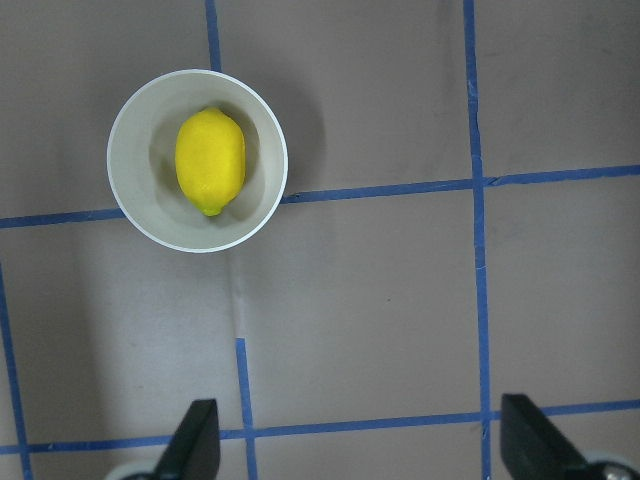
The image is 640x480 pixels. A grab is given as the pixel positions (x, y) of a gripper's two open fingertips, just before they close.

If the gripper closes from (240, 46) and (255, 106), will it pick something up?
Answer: No

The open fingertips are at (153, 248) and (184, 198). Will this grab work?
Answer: Yes

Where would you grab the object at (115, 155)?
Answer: [[196, 60], [215, 118]]

